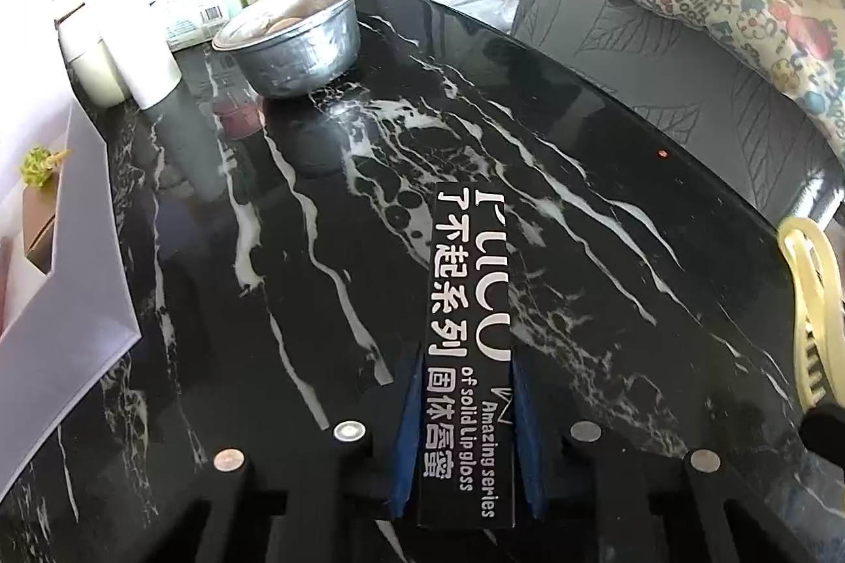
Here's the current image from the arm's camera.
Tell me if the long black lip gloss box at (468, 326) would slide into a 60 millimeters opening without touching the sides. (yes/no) yes
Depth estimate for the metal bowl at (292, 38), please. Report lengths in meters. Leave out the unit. 0.176
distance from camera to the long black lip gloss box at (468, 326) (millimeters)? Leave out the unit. 116
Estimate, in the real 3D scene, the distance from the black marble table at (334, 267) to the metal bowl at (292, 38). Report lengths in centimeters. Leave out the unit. 12.7
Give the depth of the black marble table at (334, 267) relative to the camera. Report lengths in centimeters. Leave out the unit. 15.4
